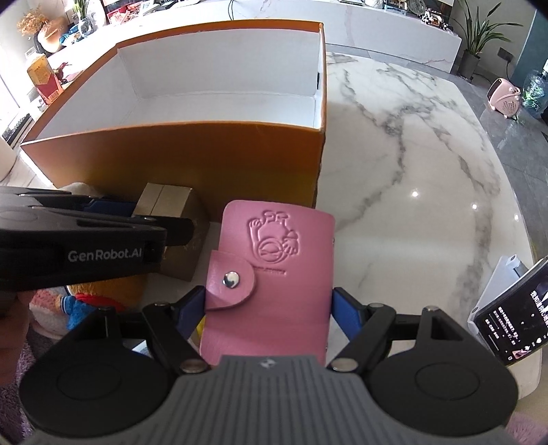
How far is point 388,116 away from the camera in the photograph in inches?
11.96

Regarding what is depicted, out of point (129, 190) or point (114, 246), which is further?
point (129, 190)

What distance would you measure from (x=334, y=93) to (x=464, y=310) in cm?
32.6

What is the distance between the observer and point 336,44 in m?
1.241

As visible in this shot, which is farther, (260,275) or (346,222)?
(346,222)

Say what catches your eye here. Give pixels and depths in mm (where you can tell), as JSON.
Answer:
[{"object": "white stand", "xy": [489, 288]}, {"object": "orange box", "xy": [192, 157], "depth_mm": 157}, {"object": "pink snap card holder", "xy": [270, 283], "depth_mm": 129}, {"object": "gold box", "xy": [167, 202], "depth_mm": 179}, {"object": "marble table", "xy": [411, 154], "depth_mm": 271}]

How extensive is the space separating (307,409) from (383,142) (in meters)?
0.305

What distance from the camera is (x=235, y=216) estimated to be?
0.144 m

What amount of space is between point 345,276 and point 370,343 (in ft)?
0.474

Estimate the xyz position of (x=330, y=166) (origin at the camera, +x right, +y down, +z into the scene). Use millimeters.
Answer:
(64, -70, 263)

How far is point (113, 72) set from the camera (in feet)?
0.879

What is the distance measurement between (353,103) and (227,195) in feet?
0.813

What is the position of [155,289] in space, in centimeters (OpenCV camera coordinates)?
(-10.2, 5.1, 20.8)

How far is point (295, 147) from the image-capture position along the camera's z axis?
0.140 m

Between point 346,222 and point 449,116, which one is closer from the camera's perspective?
point 346,222

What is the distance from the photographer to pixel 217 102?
321 millimetres

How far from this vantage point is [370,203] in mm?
241

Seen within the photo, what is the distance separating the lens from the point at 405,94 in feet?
1.095
